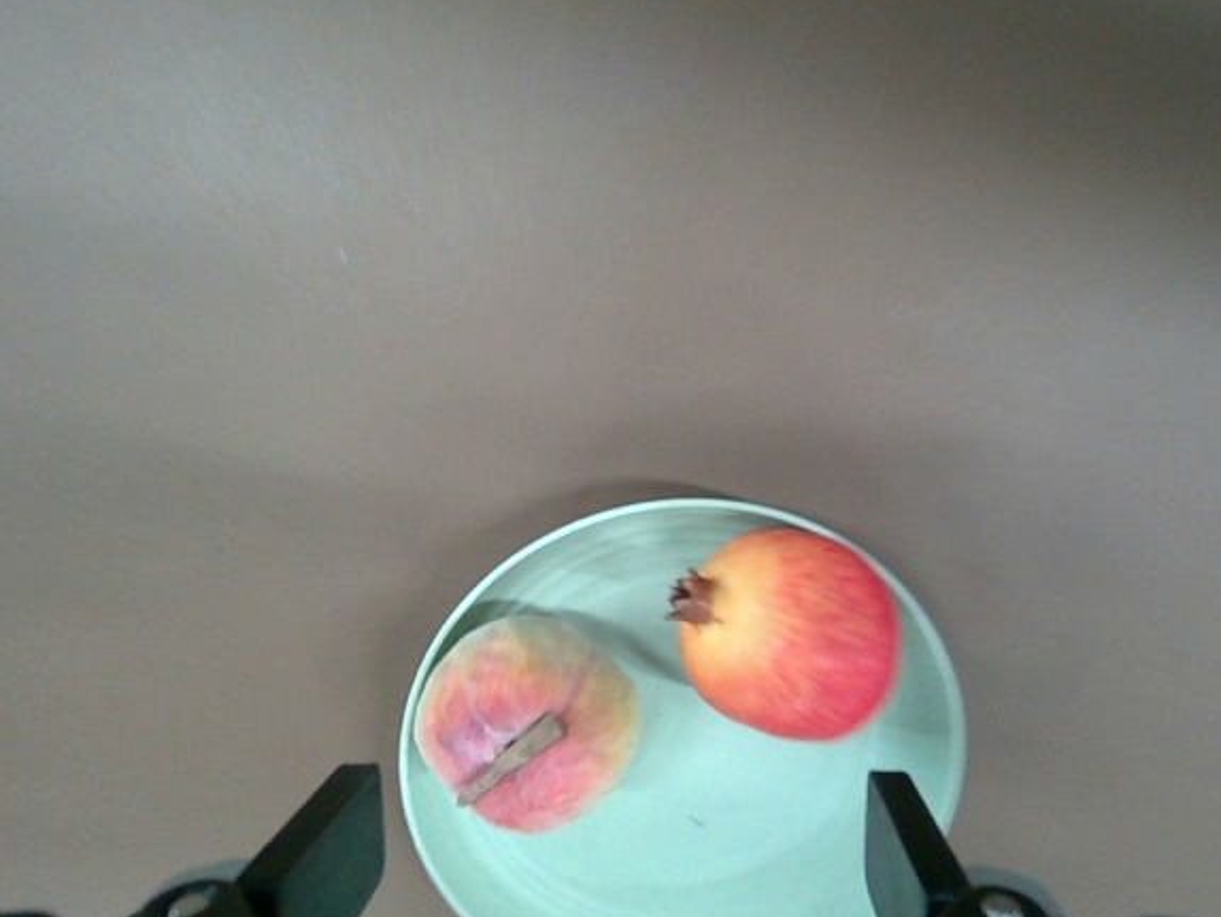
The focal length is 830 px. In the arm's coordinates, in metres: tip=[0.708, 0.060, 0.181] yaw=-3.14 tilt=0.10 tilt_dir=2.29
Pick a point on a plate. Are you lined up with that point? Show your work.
Plate: at (703, 911)
Where the gripper would land: (628, 557)
Error right in the picture: about 0.030 m
Error up in the picture: about -0.168 m
Picture right, in the arm's axes = (cos(yaw), sin(yaw)) = (cos(-3.14), sin(-3.14)) = (-1.000, -0.002)
Picture up, in the arm's axes = (-sin(yaw), cos(yaw)) = (0.002, -1.000)
Move = error right * picture right + error up * picture up = 0.030 * (-1.000, -0.002) + (-0.168) * (0.002, -1.000) = (-0.030, 0.168) m
New position = tip + move = (0.708, 0.060) + (-0.030, 0.168) = (0.678, 0.228) m
Distance to move = sqrt((-0.030)^2 + 0.168^2) = 0.171 m
Lined up (within 0.02 m)? 0.171 >= 0.02, so no
